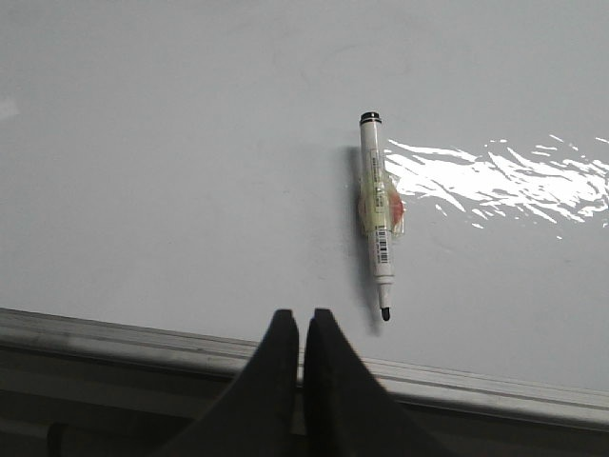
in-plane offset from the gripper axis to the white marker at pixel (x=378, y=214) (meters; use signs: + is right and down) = 0.049, 0.035
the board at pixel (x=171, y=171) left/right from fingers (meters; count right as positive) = -0.090
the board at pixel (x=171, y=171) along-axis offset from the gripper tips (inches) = 8.7
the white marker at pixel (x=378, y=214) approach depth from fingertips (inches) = 7.0
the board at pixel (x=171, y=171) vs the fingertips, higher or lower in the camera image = higher
